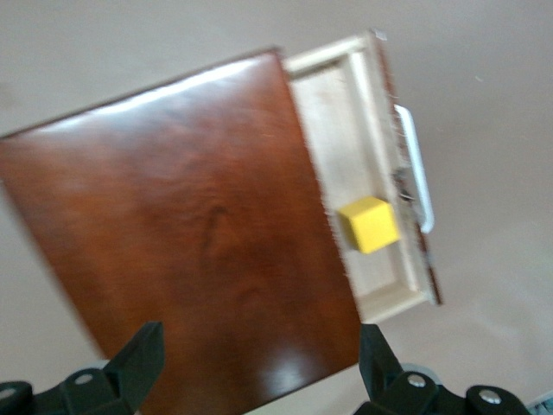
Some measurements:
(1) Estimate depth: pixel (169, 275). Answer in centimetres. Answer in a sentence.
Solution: Measured from the camera, pixel (169, 275) is 31.3 centimeters away.
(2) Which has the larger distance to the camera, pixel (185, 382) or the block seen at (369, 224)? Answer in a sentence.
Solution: Between pixel (185, 382) and the block seen at (369, 224), the more distant from the lens is the block seen at (369, 224).
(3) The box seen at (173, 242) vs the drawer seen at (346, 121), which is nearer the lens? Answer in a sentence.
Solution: The box seen at (173, 242) and the drawer seen at (346, 121) differ in depth, and the closer of them is the box.
